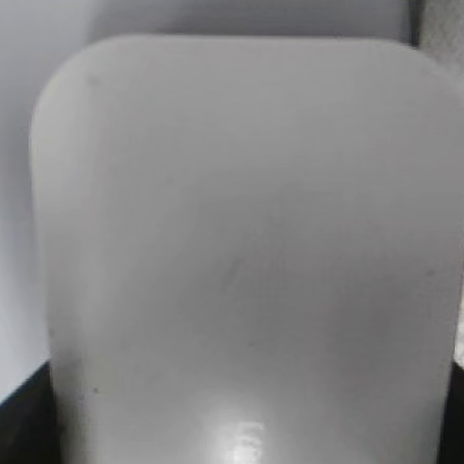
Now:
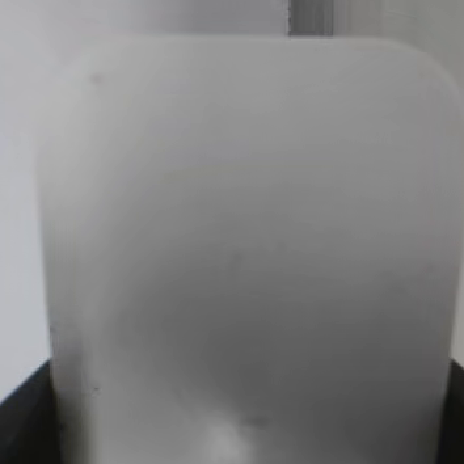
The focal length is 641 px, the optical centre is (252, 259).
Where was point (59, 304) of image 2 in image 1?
moved
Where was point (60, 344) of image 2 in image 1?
moved
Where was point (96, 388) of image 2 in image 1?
moved
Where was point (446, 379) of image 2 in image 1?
on the gripper
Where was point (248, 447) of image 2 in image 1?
moved
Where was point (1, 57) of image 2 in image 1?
out of view
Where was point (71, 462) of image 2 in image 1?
on the gripper
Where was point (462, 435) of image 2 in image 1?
on the gripper
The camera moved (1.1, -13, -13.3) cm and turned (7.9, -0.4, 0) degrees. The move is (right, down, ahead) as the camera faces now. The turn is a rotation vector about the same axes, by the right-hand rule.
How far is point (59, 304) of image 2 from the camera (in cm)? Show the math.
Match in image 1: it moved, so can't triangulate
Depth by eye ~ 10.1 cm
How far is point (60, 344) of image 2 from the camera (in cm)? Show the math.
Match in image 1: it moved, so can't triangulate
Depth by eye ~ 10.3 cm
